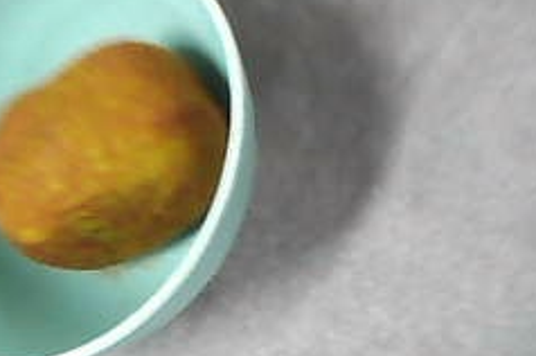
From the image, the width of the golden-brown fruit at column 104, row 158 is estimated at 67 millimeters.
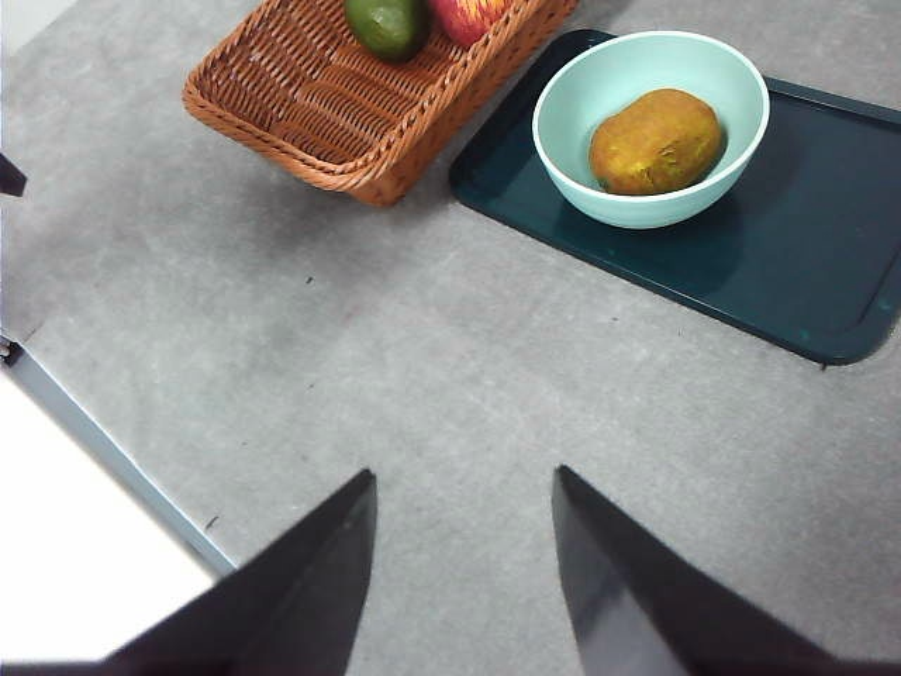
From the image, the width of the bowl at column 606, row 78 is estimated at 118 millimeters.
